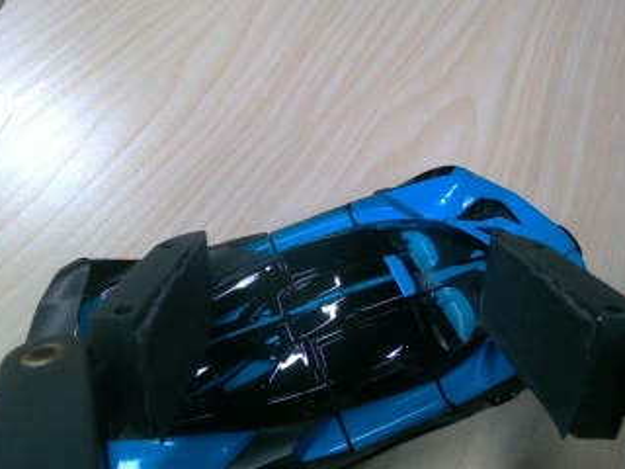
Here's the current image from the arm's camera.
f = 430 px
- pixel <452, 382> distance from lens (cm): 10.1
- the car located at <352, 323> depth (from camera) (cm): 10.2
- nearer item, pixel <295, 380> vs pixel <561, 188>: pixel <295, 380>
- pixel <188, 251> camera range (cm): 8.5
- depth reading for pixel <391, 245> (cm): 11.5
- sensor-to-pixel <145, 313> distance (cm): 6.6
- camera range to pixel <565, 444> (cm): 11.4
